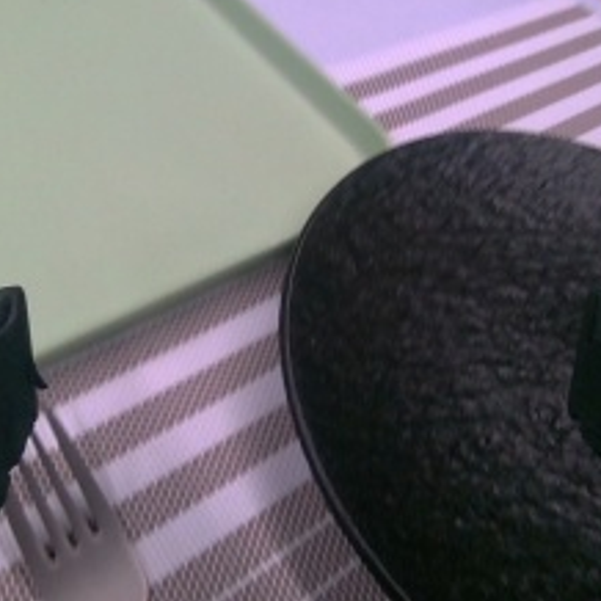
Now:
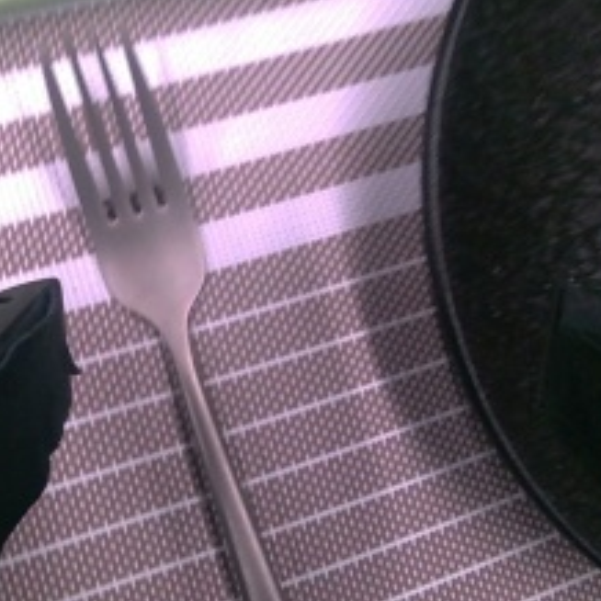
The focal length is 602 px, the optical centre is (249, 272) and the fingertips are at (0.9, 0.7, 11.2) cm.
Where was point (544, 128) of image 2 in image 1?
[381, 380]
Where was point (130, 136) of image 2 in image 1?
[60, 483]
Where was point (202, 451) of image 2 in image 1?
out of view
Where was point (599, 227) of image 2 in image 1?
[459, 441]
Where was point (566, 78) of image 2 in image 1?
[382, 343]
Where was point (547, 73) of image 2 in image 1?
[366, 343]
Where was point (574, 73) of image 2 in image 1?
[386, 338]
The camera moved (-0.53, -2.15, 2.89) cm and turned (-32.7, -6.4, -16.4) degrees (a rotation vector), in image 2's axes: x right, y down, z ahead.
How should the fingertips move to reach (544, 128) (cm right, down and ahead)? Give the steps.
In image 1: (381, 380)
Lens distortion: small
Corrected for the turn = (381, 380) rotated by (32.7, 6.4, 16.4) degrees = (476, 73)
Shift in x = 476 - 544 = -68 px
Pixels from centre = 476 - 249 = 227 px
Depth = (focal length * move right - pixels from centre * move ahead) / shift = (602 * (-0.53) - 227 * 2.89) / (-68) = (-319.06 - 656.03) / (-68) = -975.09 / (-68) = 14.3 cm
Right of the camera = (x - centre x) * depth / focal length = (544 - 249) * 14.3 / 602 = 7.0 cm
Down from the camera = (y - centre y) * depth / focal length = (128 - 272) * 14.3 / 602 = -3.4 cm
Offset = (right, down, depth) - fingertips = (7.0, -3.4, 14.3) - (0.9, 0.7, 11.2) = (6.1, -4.1, 3.1) cm
Would closing now pinch that exact spot? no
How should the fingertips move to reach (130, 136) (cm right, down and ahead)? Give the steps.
In image 1: (60, 483)
Lens distortion: small
Corrected for the turn = (60, 483) rotated by (32.7, 6.4, 16.4) degrees = (133, 81)
Shift in y = 81 - 136 = -55 px
Pixels from centre = 81 - 272 = -191 px
Depth = (focal length * move down - pixels from centre * move ahead) / shift = (602 * (-2.15) - (-191) * 2.89) / (-55) = (-1294.3 - (-551.99)) / (-55) = -742.31 / (-55) = 13.5 cm
Right of the camera = (x - centre x) * depth / focal length = (130 - 249) * 13.5 / 602 = -2.7 cm
Down from the camera = (y - centre y) * depth / focal length = (136 - 272) * 13.5 / 602 = -3.0 cm
Offset = (right, down, depth) - fingertips = (-2.7, -3.0, 13.5) - (0.9, 0.7, 11.2) = (-3.6, -3.7, 2.3) cm
Would closing now pinch that exact spot? no
